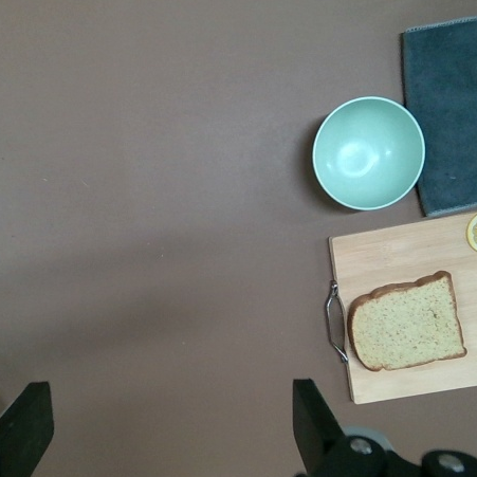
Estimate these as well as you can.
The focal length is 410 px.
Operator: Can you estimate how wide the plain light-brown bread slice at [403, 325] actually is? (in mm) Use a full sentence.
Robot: The plain light-brown bread slice at [403, 325] has a width of 143 millimeters.
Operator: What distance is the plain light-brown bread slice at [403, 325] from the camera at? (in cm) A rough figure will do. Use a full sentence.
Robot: Looking through the camera, the plain light-brown bread slice at [403, 325] is about 54 centimeters away.
